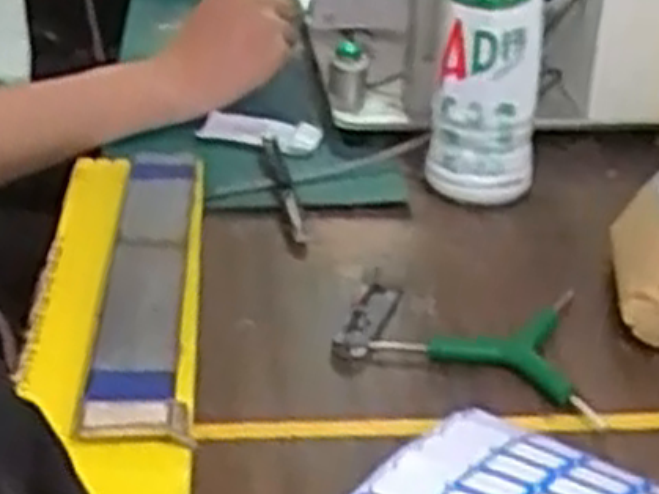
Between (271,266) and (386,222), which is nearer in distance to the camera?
(271,266)

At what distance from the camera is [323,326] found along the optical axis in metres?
0.64

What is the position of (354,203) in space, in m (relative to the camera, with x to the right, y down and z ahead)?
(0.016, -0.028, 0.785)

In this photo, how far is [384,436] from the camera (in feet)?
1.83

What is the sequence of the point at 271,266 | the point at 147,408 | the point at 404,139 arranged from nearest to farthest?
1. the point at 147,408
2. the point at 271,266
3. the point at 404,139

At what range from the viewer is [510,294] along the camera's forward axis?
762 mm

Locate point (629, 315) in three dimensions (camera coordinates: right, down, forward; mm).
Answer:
(154, 35, 630)

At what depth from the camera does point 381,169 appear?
823mm

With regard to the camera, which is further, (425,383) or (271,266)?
(271,266)

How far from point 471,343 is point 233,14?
1.417ft

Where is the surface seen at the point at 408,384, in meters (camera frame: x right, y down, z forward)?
(0.039, 0.069, 0.614)

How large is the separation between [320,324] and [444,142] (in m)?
0.20

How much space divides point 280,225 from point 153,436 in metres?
0.25

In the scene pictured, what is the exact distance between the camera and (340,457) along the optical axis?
55.0 cm

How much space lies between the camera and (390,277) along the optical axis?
682 millimetres

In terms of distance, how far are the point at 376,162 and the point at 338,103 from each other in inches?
3.90

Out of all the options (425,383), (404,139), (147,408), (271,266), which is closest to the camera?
(147,408)

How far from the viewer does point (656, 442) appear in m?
0.58

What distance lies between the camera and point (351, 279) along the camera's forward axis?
682 millimetres

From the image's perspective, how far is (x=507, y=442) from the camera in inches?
21.26

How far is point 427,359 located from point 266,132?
312 mm

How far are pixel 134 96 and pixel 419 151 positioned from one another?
202mm

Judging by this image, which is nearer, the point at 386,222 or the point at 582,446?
the point at 582,446
